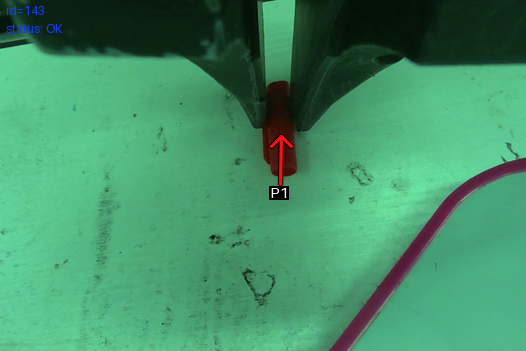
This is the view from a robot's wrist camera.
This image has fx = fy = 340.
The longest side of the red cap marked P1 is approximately 0.043 m.
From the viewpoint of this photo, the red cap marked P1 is 0.139 m away.
